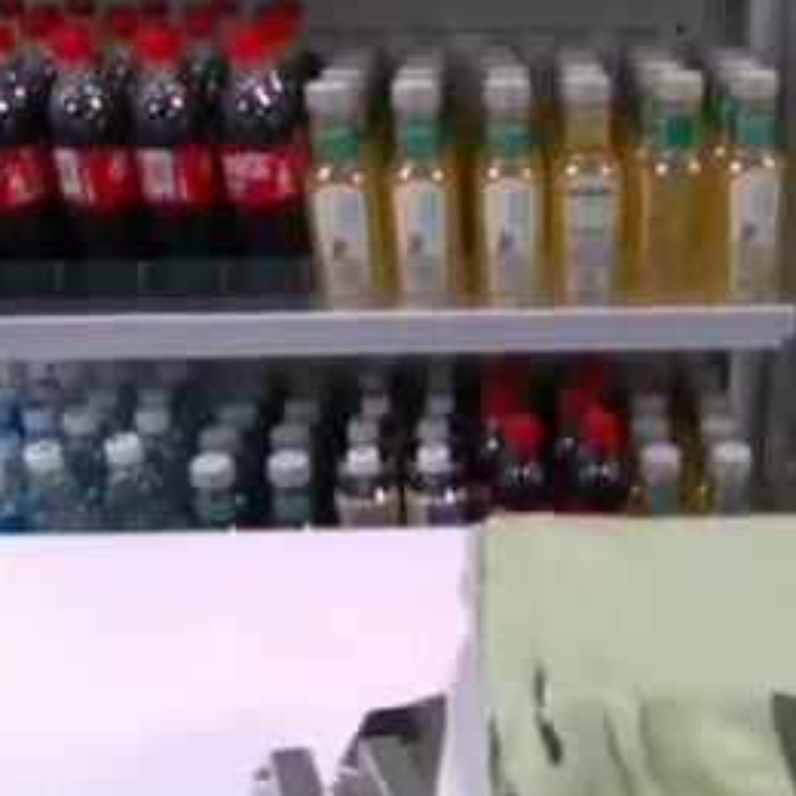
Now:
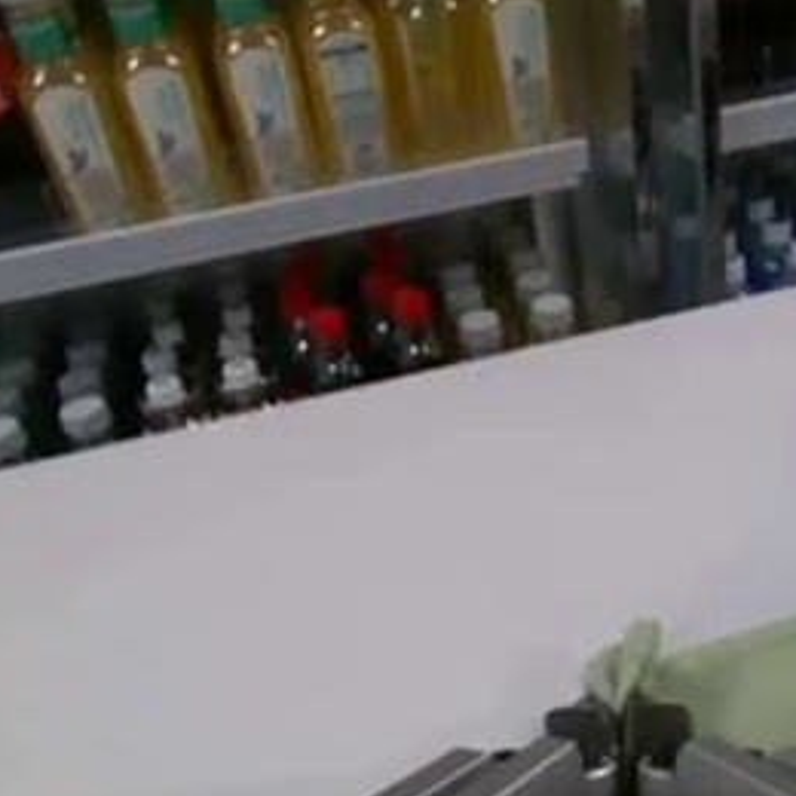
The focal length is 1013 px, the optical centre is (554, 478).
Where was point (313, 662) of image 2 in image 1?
[464, 759]
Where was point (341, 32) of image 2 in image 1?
[590, 175]
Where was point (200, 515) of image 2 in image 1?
[392, 603]
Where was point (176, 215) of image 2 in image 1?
[408, 308]
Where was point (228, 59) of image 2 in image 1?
[485, 183]
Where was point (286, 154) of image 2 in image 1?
[517, 273]
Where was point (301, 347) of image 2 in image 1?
[491, 445]
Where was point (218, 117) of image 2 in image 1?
[465, 231]
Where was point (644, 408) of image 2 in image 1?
out of view
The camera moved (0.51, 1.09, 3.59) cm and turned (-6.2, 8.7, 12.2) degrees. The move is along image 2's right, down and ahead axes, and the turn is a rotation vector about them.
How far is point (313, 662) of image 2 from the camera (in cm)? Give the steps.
Same point in image 1: (464, 759)
Lens distortion: small
Without the rotation = (464, 759) rotated by (6.2, -8.7, -12.2) degrees = (361, 678)
Shift in x = 361 - 313 = 48 px
Pixels from centre = 361 - 554 = -193 px
Depth = (focal length × move right - pixels from centre × move ahead) / shift = (1013 × 0.51 - (-193) × 3.59) / 48 = (516.63 - (-692.87)) / 48 = 1209.5 / 48 = 25.2 cm
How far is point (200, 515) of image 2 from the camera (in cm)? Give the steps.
Same point in image 1: (392, 603)
Lens distortion: small
Without the rotation = (392, 603) rotated by (6.2, -8.7, -12.2) degrees = (252, 545)
Shift in x = 252 - 200 = 52 px
Pixels from centre = 252 - 554 = -302 px
Depth = (focal length × move right - pixels from centre × move ahead) / shift = (1013 × 0.51 - (-302) × 3.59) / 52 = (516.63 - (-1084.18)) / 52 = 1600.81 / 52 = 30.8 cm
